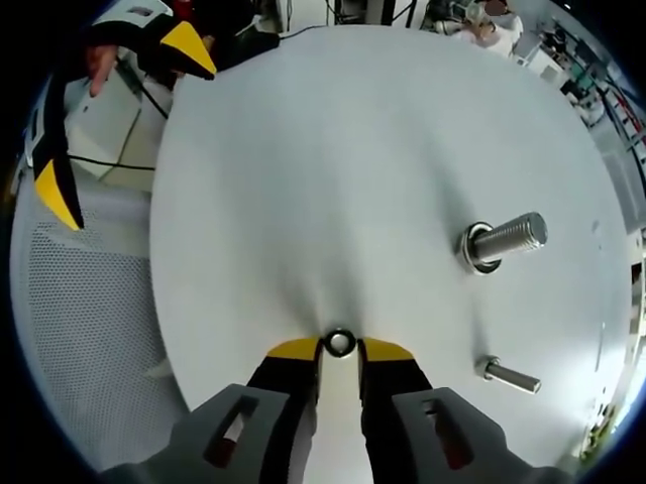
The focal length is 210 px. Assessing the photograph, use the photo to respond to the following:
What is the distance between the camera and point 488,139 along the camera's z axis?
154mm

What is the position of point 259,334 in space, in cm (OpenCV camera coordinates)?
(-4.5, 5.6, 12.3)

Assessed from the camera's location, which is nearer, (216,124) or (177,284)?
(177,284)

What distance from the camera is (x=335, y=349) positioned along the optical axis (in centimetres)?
11.9

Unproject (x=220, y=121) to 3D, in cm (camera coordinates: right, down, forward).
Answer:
(-10.5, -12.0, 16.0)

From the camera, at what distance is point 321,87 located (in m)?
0.165

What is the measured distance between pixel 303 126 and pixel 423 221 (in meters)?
0.119

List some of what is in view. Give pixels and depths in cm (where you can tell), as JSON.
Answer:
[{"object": "large bolt", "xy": [505, 240], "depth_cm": 8.6}, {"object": "small bolt", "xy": [509, 375]}]

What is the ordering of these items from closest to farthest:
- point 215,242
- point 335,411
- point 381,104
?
point 335,411 → point 215,242 → point 381,104

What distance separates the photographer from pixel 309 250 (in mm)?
134

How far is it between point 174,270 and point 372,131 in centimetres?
19.1

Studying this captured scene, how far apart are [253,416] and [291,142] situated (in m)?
0.168

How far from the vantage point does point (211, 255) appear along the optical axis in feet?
0.441

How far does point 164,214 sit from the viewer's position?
14.3 centimetres

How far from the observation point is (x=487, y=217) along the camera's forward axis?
0.136m

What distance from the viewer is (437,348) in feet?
0.389

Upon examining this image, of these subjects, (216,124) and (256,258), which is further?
(216,124)

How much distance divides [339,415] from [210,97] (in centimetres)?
32.2
